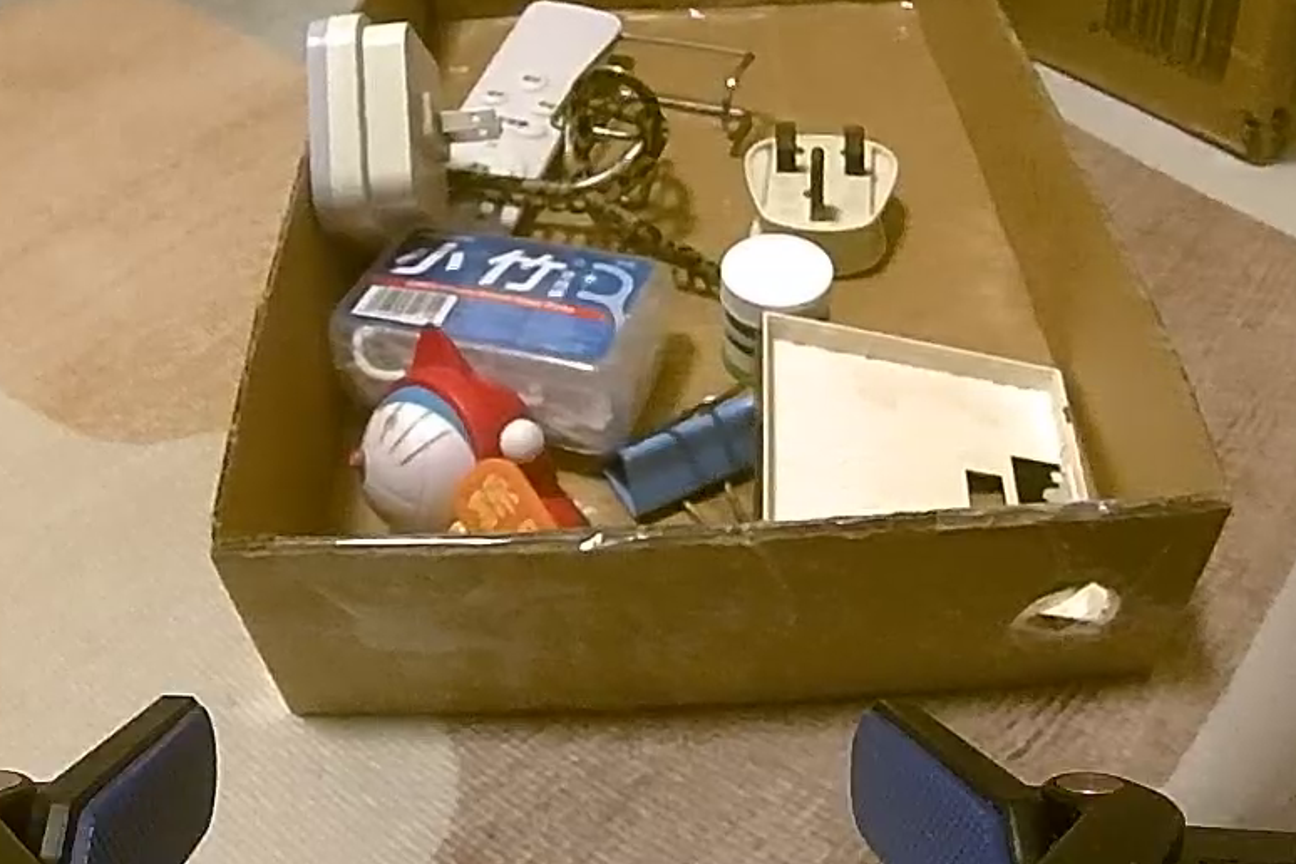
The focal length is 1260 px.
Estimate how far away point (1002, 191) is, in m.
0.382
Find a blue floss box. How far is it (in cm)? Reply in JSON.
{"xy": [506, 308], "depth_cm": 32.7}
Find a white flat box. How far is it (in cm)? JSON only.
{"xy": [908, 434], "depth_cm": 31.5}
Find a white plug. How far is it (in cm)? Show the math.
Position in the image: (824, 183)
Edges: (750, 197), (901, 205)
Span in the image = √((901 - 750)² + (205 - 197)²) = 151 px
Real span ≈ 4.7 cm
Depth = focal length · real span / span in the image = 1260 · 4.7 / 151 = 39.2 cm
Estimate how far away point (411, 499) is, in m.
0.293
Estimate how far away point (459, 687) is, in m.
0.276
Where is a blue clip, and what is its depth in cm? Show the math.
Position in the image: (690, 442)
Edges: (611, 490), (759, 428)
Span in the image = √((759 - 611)² + (490 - 428)²) = 160 px
Real span ≈ 4.2 cm
Depth = focal length · real span / span in the image = 1260 · 4.2 / 160 = 33.1 cm
